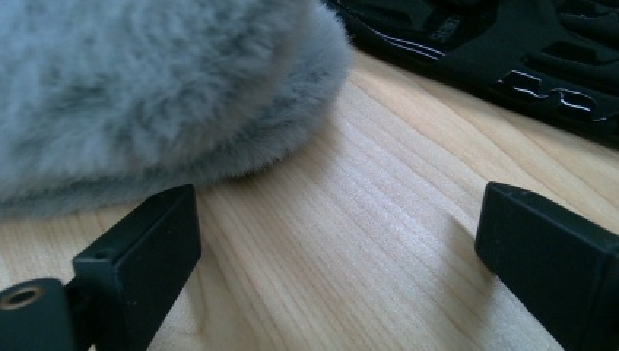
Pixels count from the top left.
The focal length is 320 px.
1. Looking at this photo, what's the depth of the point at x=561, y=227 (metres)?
That's 0.062 metres.
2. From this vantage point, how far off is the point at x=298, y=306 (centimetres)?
Around 9.2 centimetres.
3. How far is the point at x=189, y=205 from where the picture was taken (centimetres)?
About 8.0 centimetres.
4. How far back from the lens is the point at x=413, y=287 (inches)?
The depth is 3.7 inches.
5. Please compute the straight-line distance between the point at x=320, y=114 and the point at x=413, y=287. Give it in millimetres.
It's about 65 millimetres.
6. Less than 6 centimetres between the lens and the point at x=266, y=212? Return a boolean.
False
